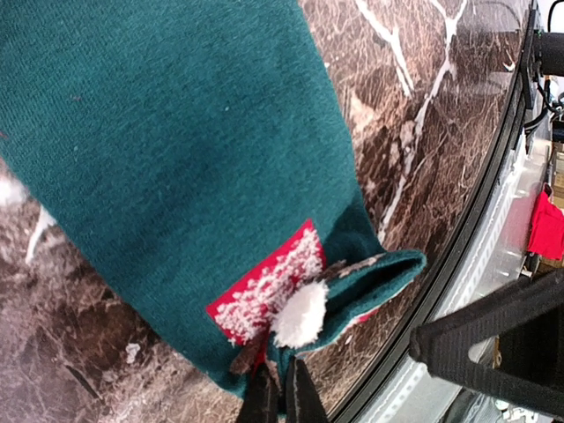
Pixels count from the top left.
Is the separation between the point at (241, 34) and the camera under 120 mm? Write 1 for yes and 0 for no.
1
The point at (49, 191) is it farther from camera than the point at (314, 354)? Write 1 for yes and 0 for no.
0
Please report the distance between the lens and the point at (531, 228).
452 mm
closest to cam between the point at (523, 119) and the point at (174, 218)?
The point at (174, 218)
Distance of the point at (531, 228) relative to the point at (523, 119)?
307 mm
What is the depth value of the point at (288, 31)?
69 mm
